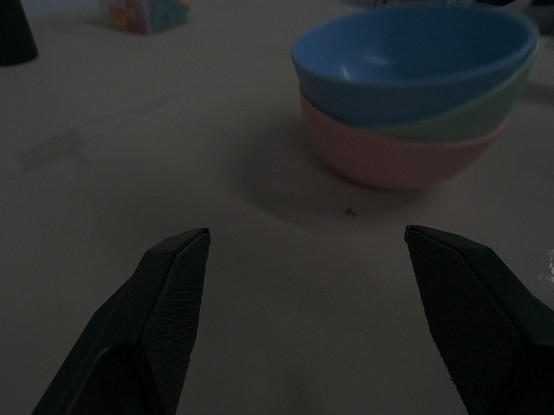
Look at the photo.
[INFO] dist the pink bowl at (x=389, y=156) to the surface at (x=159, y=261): 0.15 m
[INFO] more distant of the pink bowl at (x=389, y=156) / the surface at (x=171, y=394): The pink bowl at (x=389, y=156)
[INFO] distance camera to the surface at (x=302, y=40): 0.23 m
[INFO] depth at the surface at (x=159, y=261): 0.07 m
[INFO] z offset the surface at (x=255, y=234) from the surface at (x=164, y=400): 0.14 m
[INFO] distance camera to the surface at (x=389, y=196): 0.23 m
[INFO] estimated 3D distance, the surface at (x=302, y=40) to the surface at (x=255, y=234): 0.13 m
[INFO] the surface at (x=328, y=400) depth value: 0.13 m
